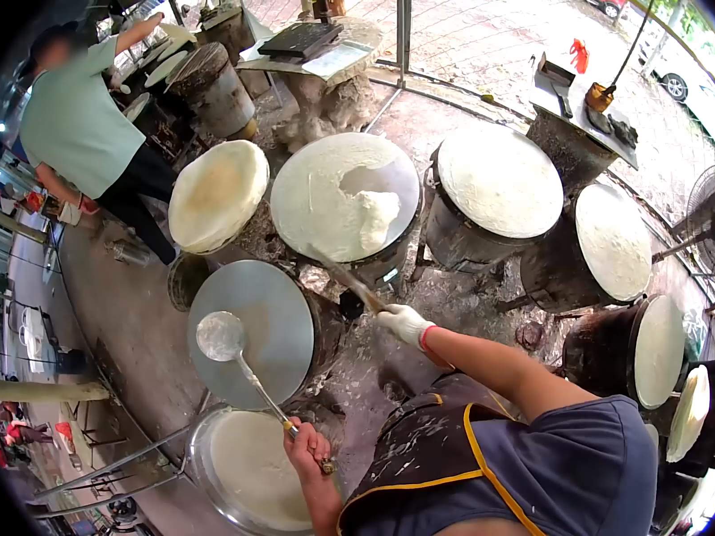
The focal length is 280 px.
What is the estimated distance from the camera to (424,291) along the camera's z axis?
1.43 meters

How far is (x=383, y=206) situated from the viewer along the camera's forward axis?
656 mm

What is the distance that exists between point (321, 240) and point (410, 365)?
950 mm

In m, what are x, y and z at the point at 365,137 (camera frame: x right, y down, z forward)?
(0.020, -0.382, 0.738)

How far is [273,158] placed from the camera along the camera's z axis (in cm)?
190.0

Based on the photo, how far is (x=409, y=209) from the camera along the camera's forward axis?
665mm

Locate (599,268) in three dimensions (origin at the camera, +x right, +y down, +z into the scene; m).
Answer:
(0.704, -0.001, 0.566)

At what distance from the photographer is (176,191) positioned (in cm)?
77.4

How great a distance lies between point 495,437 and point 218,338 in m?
0.48

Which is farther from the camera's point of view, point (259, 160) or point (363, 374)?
point (363, 374)

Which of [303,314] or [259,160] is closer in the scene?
[303,314]

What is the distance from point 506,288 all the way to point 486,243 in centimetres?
77.6

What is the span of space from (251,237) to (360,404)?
101.0 centimetres

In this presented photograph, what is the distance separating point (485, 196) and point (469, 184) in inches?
2.14

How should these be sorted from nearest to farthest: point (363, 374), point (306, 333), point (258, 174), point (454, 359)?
point (454, 359), point (306, 333), point (258, 174), point (363, 374)

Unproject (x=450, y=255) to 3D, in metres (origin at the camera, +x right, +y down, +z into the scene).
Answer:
(0.349, -0.048, 0.997)

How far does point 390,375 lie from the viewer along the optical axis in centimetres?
135.6

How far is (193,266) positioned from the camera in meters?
1.23

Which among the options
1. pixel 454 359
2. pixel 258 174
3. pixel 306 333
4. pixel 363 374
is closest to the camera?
pixel 454 359

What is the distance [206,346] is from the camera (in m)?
0.44

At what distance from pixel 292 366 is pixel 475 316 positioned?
109.4 centimetres

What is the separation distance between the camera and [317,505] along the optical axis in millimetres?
313

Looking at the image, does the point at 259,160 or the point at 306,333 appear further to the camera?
the point at 259,160
